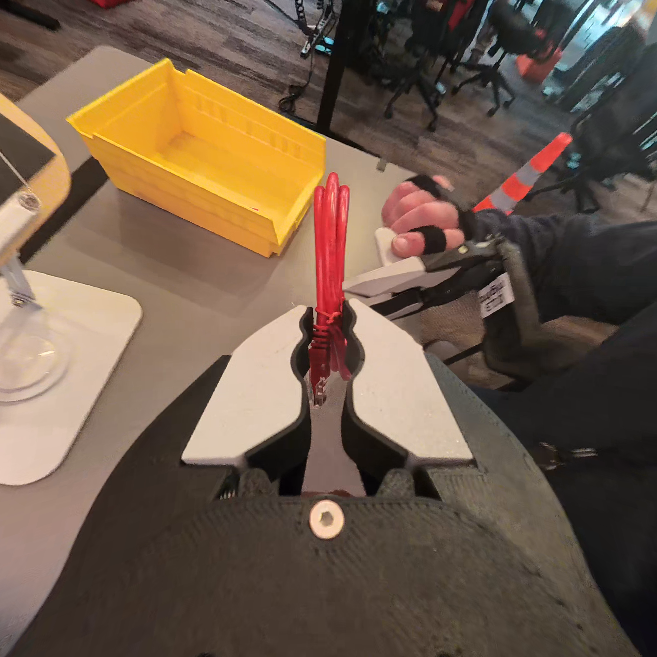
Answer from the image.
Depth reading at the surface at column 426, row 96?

2.16m

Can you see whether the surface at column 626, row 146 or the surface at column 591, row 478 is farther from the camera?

The surface at column 626, row 146

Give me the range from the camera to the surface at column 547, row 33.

2.21m

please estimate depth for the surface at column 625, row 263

0.33m

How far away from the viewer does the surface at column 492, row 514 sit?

0.05m

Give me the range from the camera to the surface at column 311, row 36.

2.09m

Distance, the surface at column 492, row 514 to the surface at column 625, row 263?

0.44m

